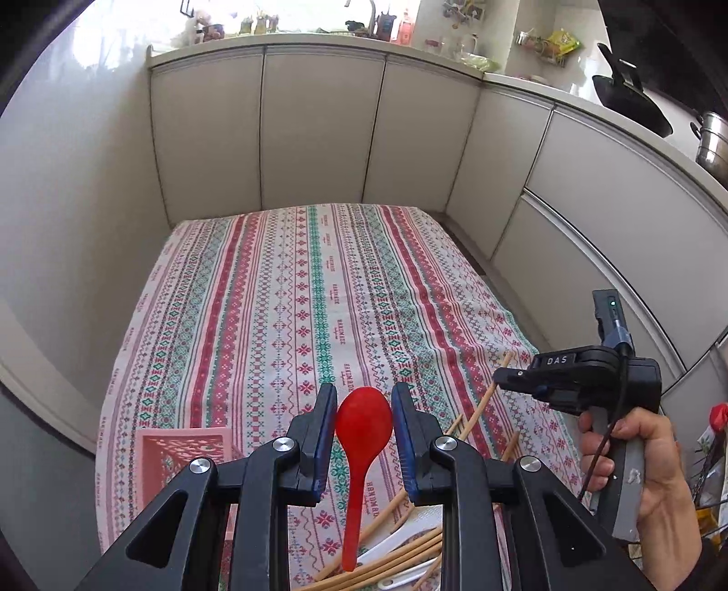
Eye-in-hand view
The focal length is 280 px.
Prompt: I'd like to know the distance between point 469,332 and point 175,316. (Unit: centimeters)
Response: About 43.1 centimeters, straight-line.

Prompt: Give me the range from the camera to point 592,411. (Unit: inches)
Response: About 6.6 inches from the camera.

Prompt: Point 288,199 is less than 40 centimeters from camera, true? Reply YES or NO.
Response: NO

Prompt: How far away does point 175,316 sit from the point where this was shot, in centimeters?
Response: The depth is 33.6 centimeters.

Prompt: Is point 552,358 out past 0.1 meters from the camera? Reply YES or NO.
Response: YES

